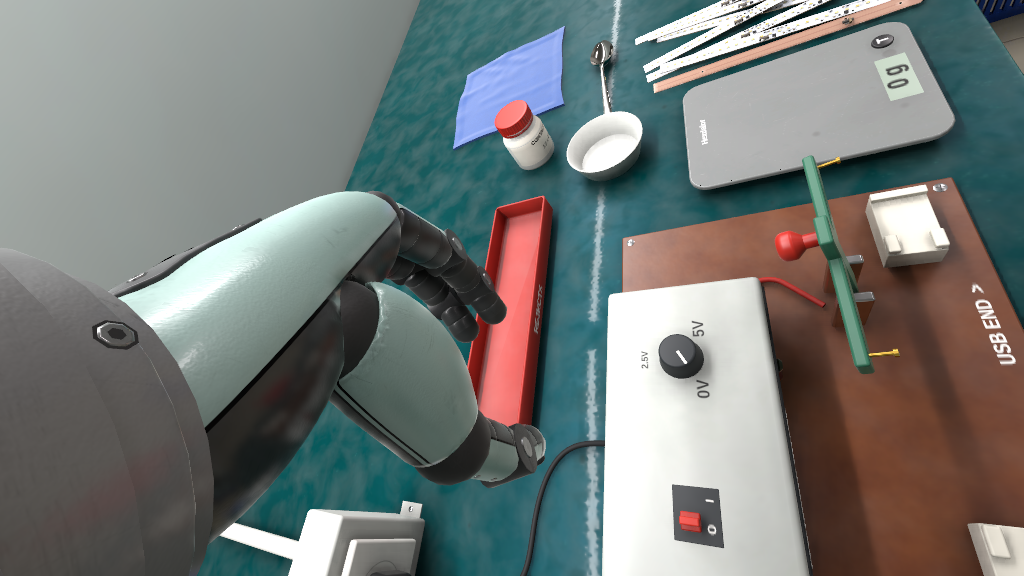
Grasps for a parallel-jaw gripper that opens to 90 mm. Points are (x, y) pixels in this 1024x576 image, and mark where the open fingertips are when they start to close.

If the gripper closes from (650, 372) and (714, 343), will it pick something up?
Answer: Yes

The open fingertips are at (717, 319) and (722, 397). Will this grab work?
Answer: No

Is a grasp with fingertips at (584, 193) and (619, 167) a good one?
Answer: No

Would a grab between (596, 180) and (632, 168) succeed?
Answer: No

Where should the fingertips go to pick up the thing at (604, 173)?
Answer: [[583, 184], [648, 163]]

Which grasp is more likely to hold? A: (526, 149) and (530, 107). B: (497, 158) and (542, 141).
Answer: A

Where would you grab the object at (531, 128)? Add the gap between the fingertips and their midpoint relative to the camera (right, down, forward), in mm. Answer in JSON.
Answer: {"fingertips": [[499, 147], [544, 114]], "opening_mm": 79, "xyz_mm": [14, -232, 607]}

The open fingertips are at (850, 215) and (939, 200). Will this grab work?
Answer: Yes

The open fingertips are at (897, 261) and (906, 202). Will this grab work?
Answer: No

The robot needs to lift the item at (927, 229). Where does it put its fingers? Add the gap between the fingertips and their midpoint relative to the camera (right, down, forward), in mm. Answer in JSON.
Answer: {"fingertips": [[857, 237], [950, 224]], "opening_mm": 59, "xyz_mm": [329, -48, 346]}

